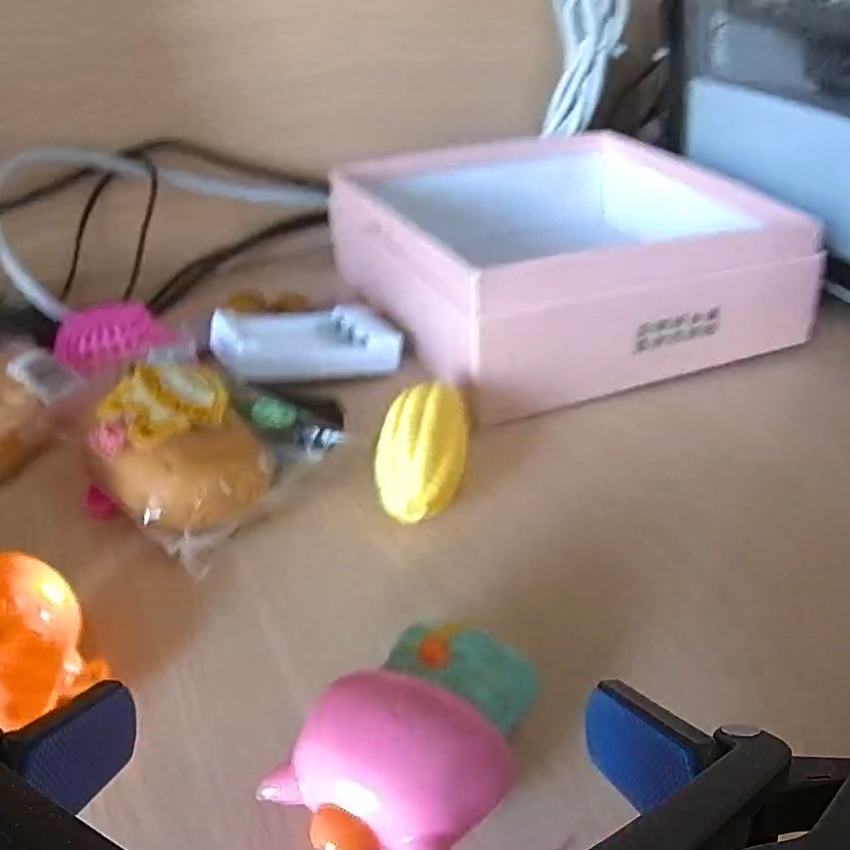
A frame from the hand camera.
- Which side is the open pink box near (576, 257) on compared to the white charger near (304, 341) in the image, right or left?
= right
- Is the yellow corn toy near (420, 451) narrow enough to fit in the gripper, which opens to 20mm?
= no
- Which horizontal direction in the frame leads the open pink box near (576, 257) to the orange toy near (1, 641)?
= left
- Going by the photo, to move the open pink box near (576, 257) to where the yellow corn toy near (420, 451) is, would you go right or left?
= left
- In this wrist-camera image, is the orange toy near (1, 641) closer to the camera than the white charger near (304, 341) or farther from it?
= closer
